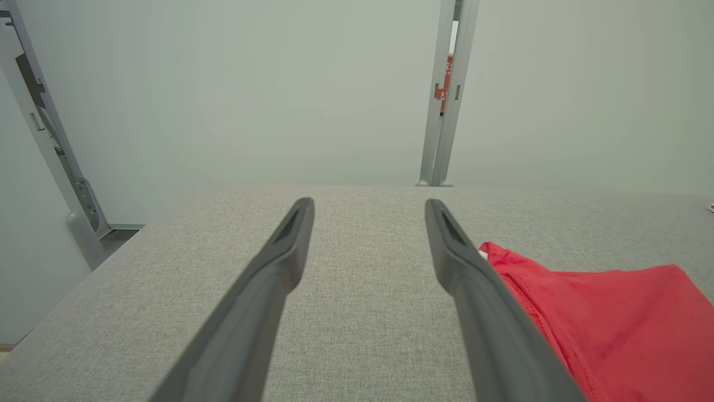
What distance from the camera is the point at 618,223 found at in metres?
0.37

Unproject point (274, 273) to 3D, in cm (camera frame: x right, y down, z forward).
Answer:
(-2.2, 1.9, 7.5)

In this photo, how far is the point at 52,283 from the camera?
22.67 inches

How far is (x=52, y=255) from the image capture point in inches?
22.63

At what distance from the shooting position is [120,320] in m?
0.24

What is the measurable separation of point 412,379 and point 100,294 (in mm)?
310

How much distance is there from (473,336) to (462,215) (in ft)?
1.10

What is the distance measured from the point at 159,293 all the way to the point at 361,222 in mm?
228

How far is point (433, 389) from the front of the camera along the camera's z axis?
195 millimetres

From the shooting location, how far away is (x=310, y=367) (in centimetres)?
20.7

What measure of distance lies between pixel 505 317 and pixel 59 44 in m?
1.02

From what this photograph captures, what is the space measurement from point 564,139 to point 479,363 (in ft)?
2.88

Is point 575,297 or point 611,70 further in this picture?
point 611,70

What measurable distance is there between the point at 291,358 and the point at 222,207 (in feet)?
0.90

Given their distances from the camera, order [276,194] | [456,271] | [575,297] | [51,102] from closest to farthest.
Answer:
[456,271], [575,297], [276,194], [51,102]

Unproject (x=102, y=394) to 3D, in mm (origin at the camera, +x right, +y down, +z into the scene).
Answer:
(-180, 138, 190)

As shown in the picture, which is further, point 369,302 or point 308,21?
point 308,21

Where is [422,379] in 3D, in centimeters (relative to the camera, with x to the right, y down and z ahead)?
(4.8, 12.9, 20.1)

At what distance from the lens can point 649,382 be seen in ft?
0.57

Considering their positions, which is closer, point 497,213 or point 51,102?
point 497,213

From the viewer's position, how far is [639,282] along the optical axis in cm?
23.0

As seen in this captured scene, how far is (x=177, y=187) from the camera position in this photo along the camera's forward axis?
2.654 feet

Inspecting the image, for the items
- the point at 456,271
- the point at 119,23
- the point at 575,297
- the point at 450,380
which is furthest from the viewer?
the point at 119,23
